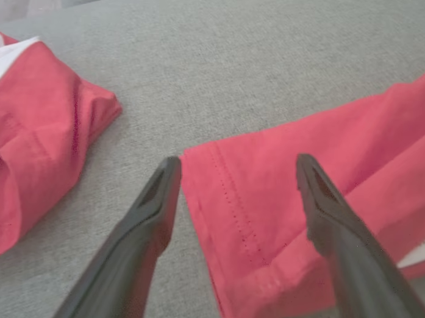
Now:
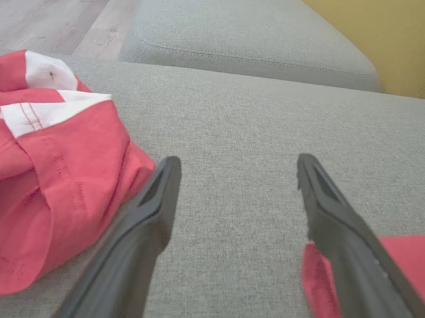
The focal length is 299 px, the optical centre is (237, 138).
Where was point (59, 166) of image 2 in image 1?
[11, 124]
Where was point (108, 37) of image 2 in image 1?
out of view
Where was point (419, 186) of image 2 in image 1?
[402, 31]
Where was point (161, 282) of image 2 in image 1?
hidden
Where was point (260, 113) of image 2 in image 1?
[216, 11]
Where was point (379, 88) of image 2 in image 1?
out of view
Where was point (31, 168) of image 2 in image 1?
out of view
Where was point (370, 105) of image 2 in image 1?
out of view
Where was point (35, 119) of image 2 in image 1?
out of view
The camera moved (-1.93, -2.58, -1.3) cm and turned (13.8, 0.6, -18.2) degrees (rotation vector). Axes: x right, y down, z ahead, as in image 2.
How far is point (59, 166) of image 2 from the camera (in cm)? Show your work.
In image 1: (11, 124)
Lens distortion: too large to triangulate
Depth by eye ≈ 18.1 cm
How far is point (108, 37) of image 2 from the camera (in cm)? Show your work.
In image 1: out of view, so can't triangulate
Depth by eye ≈ 133.0 cm
